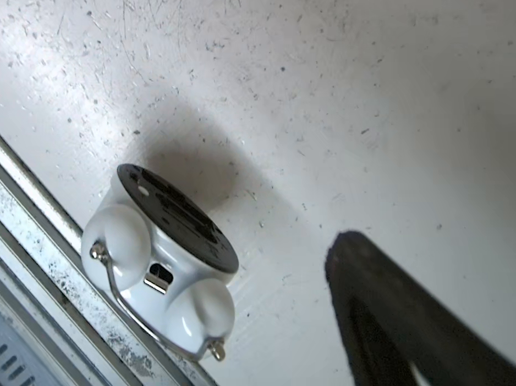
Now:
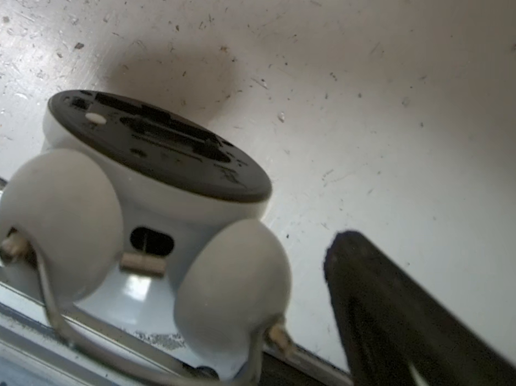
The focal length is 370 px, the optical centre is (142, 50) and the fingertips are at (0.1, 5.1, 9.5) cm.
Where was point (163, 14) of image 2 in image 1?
[197, 128]
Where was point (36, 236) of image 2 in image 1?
[108, 249]
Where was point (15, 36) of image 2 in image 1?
[98, 114]
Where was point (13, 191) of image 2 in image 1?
[100, 221]
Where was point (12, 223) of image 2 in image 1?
[98, 237]
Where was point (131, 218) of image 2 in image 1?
[154, 256]
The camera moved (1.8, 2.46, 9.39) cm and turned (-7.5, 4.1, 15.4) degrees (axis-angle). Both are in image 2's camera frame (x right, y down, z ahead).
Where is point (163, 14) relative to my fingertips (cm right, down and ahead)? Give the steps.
Same point in image 1: (197, 128)
Lens distortion: small, but non-square pixels can throw off triangulation
Depth: about 17.8 cm
Right of the camera = (x - centre x) * depth / focal length = (163 - 142) * 17.8 / 370 = 1.0 cm
Down from the camera = (y - centre y) * depth / focal length = (14 - 50) * 17.8 / 370 = -1.7 cm
From the fingertips = (right, down, depth) - fingertips = (1.0, -1.7, 17.8) - (0.1, 5.1, 9.5) = (0.9, -6.8, 8.3) cm
Between the fingers? no
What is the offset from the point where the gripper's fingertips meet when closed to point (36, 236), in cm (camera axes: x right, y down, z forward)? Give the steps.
Same point in image 1: (108, 249)
Lens distortion: small
Without the rotation = (108, 249) rotated by (7.5, -4.1, -15.4) degrees = (129, 197)
Shift in x = 129 - 36 = 93 px
Pixels from centre = 129 - 142 = -13 px
Depth = (focal length * move right - pixels from centre * move ahead) / shift = (370 * 1.8 - (-13) * 9.39) / 93 = (666 - (-122.07)) / 93 = 788.07 / 93 = 8.5 cm
Right of the camera: about -2.4 cm
Down from the camera: about 4.0 cm
From the fingertips = (right, down, depth) - fingertips = (-2.4, 4.0, 8.5) - (0.1, 5.1, 9.5) = (-2.5, -1.1, -1.0) cm
Between the fingers? maybe
